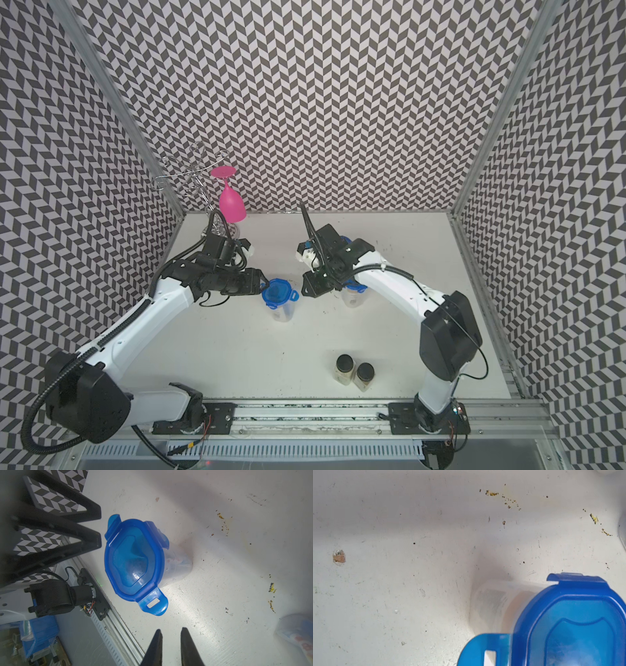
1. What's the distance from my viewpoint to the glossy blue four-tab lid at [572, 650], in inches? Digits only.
5
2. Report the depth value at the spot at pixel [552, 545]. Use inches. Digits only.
11
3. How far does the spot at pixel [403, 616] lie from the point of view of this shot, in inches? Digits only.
10
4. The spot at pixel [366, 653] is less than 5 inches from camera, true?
No
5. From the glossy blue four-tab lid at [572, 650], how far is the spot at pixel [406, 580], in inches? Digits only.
7
